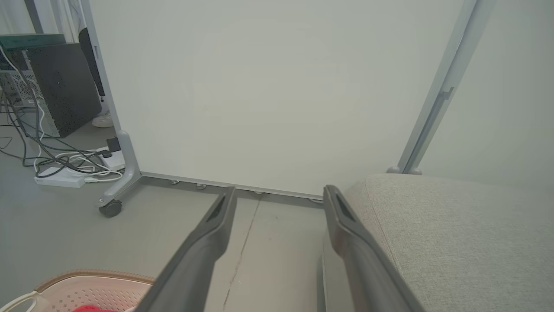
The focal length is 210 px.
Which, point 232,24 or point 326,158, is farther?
point 326,158

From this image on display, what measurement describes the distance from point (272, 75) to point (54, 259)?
0.763m

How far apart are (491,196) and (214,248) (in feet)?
1.577

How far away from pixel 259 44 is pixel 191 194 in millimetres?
579

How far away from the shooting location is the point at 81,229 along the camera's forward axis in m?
0.637

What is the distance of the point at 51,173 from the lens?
2.695 feet

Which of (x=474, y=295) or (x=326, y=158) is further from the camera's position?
(x=326, y=158)

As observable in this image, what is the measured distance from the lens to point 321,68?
1.885 feet

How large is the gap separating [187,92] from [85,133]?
40.33 inches

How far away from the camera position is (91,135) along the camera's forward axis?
1.202 meters

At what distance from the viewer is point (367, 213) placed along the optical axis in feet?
1.152

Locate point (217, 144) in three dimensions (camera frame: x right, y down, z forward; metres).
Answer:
(-0.192, -0.036, 0.717)

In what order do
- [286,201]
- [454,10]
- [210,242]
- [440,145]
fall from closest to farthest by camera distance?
[210,242]
[454,10]
[440,145]
[286,201]

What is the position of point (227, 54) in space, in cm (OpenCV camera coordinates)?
(-12.9, -26.9, 57.6)

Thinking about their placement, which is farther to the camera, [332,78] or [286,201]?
[286,201]

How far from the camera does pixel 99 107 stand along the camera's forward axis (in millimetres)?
1481

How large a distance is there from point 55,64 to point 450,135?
5.747ft

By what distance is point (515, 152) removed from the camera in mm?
634

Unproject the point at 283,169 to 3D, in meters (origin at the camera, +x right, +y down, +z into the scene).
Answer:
(0.029, 0.051, 0.747)

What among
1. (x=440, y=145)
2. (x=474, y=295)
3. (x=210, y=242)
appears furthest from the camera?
(x=440, y=145)

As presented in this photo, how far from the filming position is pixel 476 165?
0.671 metres

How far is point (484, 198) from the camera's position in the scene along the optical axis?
13.57 inches

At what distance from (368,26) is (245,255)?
0.682 metres
